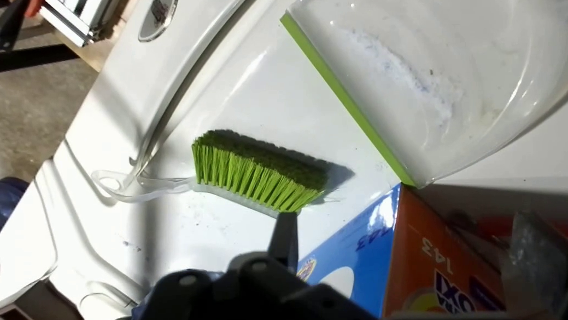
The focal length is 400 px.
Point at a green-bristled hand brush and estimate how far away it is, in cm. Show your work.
Location: (253, 169)
Edge pixels: (192, 148), (321, 194)
Span in the image = √((321 − 192)² + (194 − 148)²) = 137 px
Physical span ≈ 13.9 cm
Depth = focal length × physical span ÷ span in the image = 400 × 13.9 ÷ 137 = 40.6 cm
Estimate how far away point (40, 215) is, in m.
0.63
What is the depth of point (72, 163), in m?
0.56
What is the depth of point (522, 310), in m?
0.45
